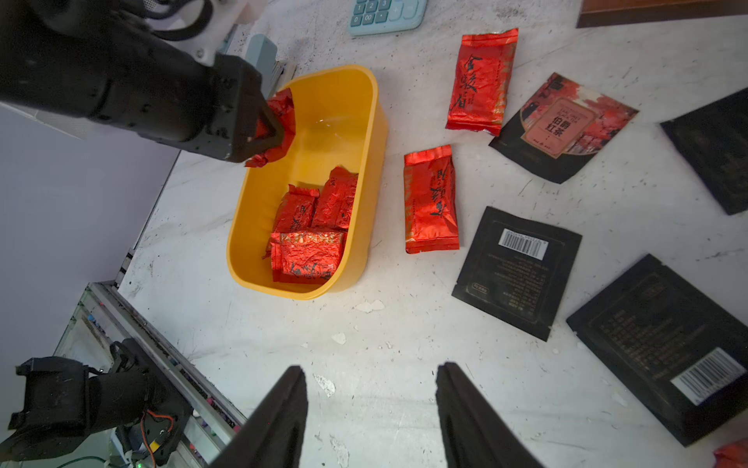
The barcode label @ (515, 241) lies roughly 19.7 centimetres from the fingertips.
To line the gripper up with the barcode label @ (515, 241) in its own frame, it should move 13.0 centimetres to the right and 2.7 centimetres down.
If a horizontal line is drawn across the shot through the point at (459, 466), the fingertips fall above it.
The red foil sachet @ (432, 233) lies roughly 18.5 centimetres from the fingertips.
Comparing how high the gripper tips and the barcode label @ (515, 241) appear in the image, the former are lower.
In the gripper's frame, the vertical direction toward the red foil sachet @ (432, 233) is down.
